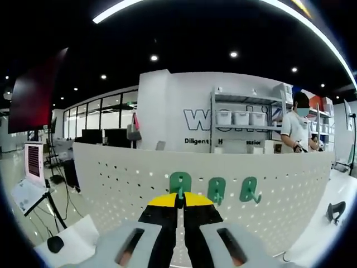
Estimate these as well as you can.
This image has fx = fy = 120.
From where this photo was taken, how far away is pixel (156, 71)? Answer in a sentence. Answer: That's 8.1 feet.
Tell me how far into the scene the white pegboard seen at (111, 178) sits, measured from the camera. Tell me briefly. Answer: 0.7 feet from the camera.
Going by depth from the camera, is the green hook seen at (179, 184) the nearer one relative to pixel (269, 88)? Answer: yes
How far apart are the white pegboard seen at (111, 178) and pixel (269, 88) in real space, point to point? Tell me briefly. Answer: Close to 11.0 feet.
